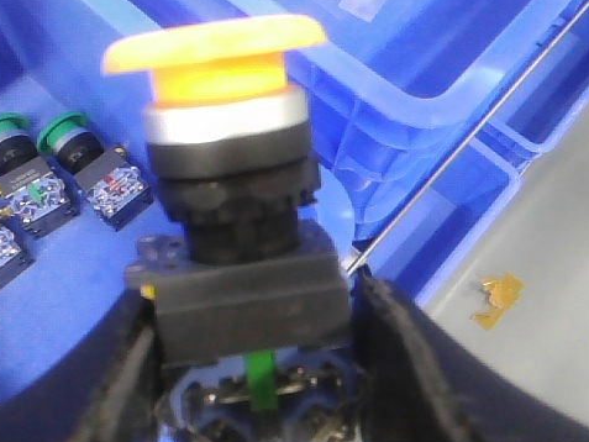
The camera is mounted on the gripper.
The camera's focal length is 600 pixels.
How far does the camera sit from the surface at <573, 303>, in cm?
99.7 cm
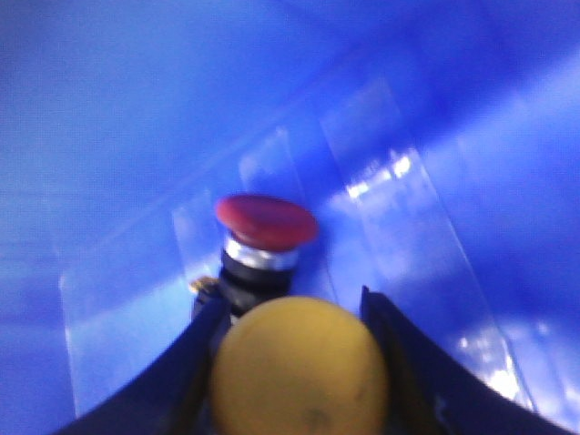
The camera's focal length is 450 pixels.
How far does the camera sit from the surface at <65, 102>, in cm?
15.1 cm
